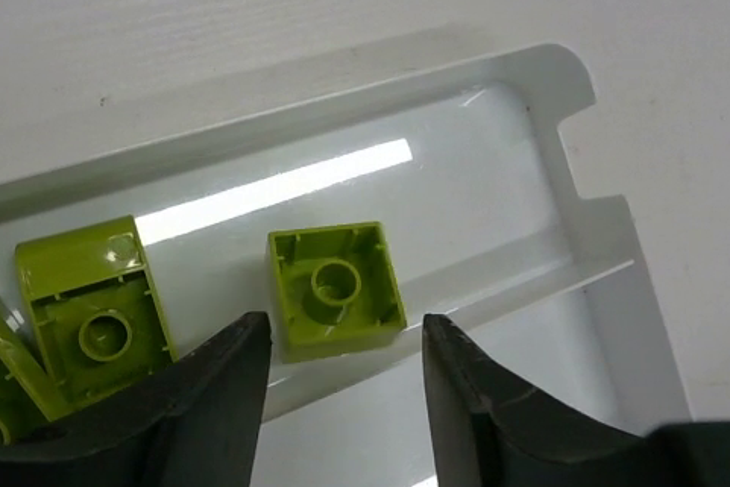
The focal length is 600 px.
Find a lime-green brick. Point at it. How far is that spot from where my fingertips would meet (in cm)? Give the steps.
Where the fingertips would meet: pixel (353, 326), depth ≈ 14.9 cm
Lime-green brick: pixel (334, 282), depth ≈ 16.7 cm
Forward = object depth − fingertip depth = 16.7 − 14.9 = 1.8 cm
Right of the fingertips ≈ -0.6 cm
Down from the fingertips ≈ -1.0 cm
Total distance = √(forward² + right² + down²) = √(1.8² + (-0.6)² + (-1.0)²) = 2.1 cm
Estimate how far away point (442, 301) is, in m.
0.21
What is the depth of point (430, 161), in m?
0.22
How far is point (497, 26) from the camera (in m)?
0.23
